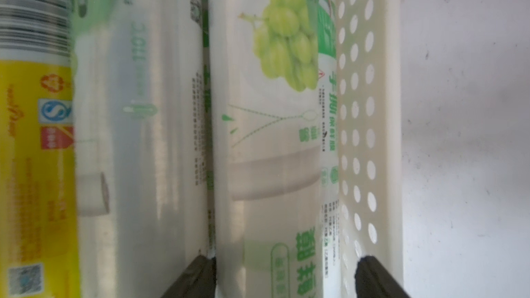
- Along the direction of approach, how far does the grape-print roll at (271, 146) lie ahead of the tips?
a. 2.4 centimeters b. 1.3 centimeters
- b
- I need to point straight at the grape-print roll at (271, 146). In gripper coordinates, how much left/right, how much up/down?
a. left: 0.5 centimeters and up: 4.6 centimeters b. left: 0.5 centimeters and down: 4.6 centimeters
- a
